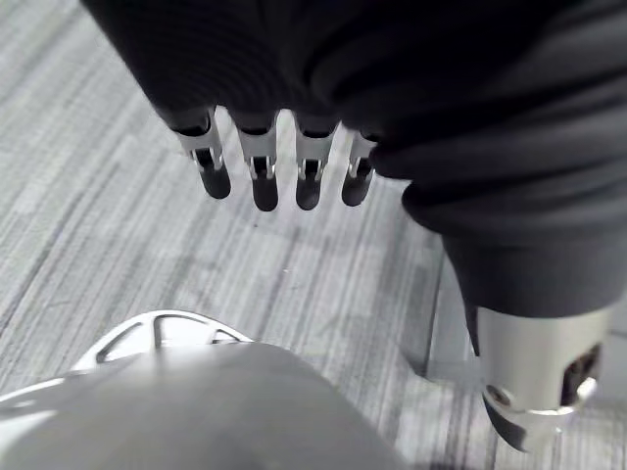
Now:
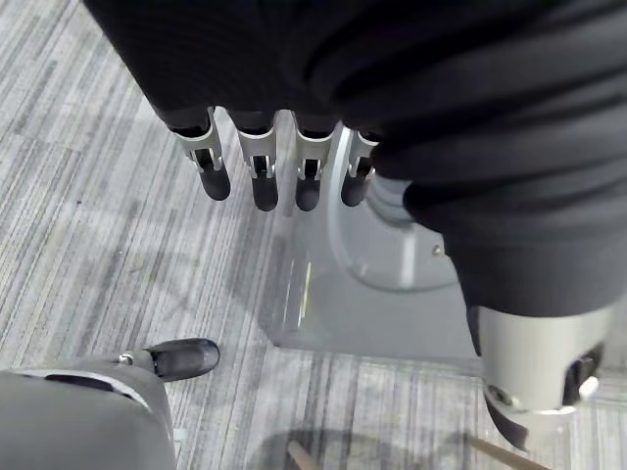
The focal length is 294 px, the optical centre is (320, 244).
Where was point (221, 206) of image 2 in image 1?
[368, 235]
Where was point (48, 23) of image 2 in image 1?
hidden
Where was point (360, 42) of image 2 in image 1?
on the gripper
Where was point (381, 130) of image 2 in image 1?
on the gripper
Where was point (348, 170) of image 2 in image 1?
on the gripper
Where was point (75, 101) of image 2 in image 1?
hidden
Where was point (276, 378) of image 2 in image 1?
[418, 407]
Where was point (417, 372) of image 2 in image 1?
hidden
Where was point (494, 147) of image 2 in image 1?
on the gripper
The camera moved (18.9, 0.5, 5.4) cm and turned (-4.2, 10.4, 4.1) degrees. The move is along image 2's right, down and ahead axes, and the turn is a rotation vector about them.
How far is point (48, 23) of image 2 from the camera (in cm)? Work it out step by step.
Same point in image 1: hidden, so can't triangulate
Depth by eye ≈ 62.5 cm
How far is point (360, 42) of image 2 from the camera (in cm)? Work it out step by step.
Same point in image 1: it moves with the camera, so can't triangulate
Depth by eye ≈ 5.0 cm
